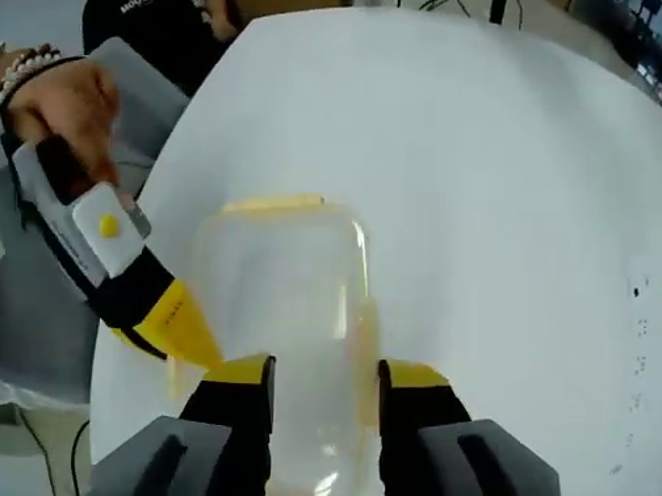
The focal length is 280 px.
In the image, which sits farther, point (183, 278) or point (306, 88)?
point (306, 88)

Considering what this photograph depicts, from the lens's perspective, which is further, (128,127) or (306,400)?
(128,127)

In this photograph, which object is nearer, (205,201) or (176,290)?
(176,290)

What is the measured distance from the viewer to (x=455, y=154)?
9.49 inches

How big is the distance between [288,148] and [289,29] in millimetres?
301

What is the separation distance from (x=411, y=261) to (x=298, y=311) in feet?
0.315

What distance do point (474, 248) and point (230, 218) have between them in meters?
0.217

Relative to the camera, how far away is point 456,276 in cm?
20.3

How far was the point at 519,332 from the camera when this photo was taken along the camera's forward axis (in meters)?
0.179

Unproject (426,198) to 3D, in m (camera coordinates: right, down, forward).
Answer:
(0.083, -0.042, 0.229)

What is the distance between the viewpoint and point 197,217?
0.252 m

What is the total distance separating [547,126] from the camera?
0.242 m

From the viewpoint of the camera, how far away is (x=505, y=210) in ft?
0.705

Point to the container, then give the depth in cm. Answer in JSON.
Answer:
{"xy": [284, 312], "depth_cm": 21.1}

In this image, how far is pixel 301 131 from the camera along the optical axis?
0.273m

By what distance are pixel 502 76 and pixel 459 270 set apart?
0.980ft

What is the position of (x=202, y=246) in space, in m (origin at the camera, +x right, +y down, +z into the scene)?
(-0.119, -0.001, 0.240)

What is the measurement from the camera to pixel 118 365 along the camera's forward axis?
205 mm

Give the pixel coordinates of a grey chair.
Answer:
(47, 299)
